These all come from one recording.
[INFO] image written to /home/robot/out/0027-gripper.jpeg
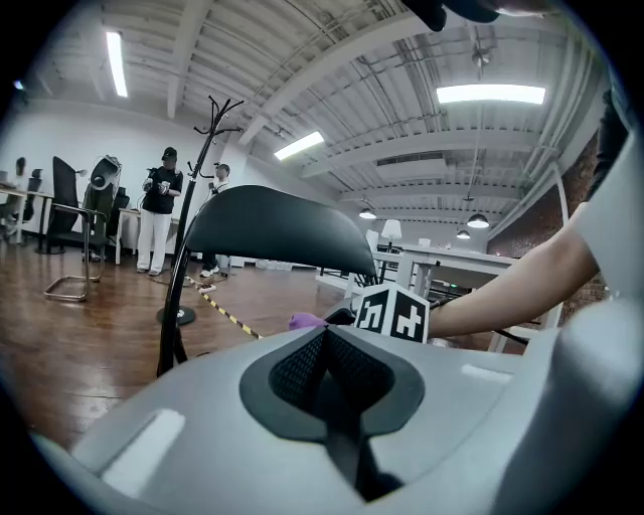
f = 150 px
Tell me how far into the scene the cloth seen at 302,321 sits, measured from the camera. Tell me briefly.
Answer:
0.8ft from the camera.
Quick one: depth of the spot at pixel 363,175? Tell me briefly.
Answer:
About 12.5ft from the camera.
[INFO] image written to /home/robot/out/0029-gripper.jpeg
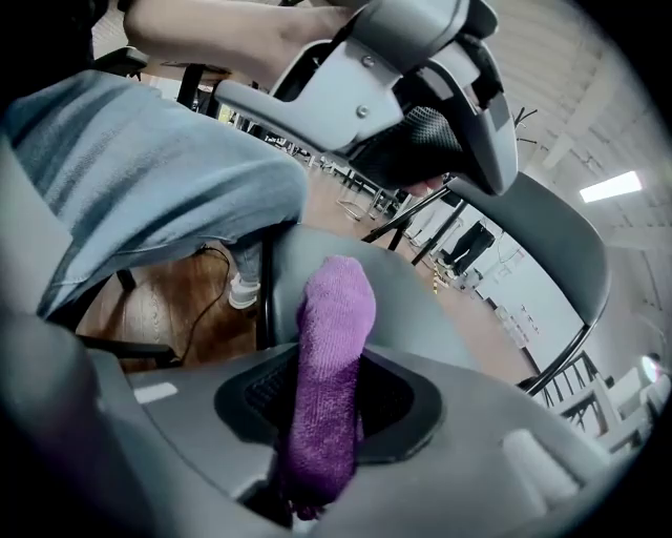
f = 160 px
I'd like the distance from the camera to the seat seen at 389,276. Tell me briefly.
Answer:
1.0ft.
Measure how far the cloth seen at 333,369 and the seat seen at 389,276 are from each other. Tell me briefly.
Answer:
Roughly 0.8ft in a straight line.
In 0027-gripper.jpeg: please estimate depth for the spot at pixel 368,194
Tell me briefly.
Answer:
It's about 14.5ft away.
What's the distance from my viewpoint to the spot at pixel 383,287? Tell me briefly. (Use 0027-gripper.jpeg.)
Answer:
It's 0.5ft away.
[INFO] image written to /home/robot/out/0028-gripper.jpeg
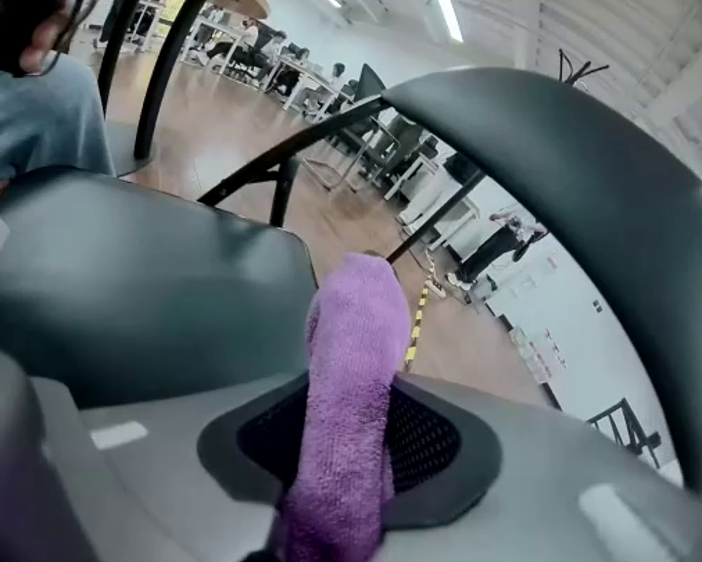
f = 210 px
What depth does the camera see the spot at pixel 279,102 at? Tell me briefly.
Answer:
Maybe 9.9ft.
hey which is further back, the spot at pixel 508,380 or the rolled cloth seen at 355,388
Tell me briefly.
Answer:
It's the spot at pixel 508,380.
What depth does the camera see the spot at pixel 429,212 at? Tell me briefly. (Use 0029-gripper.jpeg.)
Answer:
Maybe 6.9ft.
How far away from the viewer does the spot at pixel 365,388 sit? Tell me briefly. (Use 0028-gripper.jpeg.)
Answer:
0.3ft or so.
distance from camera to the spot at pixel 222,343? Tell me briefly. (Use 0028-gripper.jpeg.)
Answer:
That's 0.5ft.
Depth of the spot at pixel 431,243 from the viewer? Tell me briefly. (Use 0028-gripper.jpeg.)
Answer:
Approximately 8.5ft.
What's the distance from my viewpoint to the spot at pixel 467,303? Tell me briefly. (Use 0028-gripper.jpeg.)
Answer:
That's 6.8ft.
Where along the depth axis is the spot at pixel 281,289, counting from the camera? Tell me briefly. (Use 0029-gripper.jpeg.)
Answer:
0.5ft from the camera.
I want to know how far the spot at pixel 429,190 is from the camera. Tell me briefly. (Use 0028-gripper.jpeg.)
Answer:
Close to 6.9ft.
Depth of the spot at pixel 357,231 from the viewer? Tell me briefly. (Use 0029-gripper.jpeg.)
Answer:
It's about 5.1ft away.
